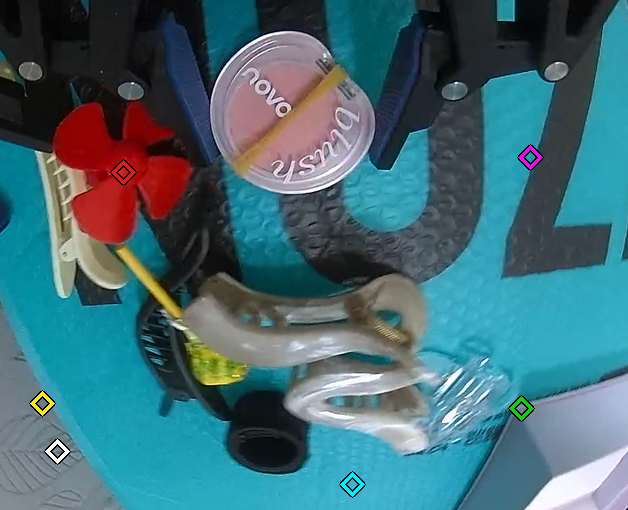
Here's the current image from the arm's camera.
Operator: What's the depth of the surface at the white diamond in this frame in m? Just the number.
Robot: 0.258
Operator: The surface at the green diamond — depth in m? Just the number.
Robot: 0.179
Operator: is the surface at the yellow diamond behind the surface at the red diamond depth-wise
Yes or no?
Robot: Yes.
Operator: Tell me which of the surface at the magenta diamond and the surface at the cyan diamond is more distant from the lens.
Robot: surface at the cyan diamond
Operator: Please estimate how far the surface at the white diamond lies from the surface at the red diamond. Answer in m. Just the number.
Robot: 0.345
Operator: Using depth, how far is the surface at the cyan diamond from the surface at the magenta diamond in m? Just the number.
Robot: 0.221
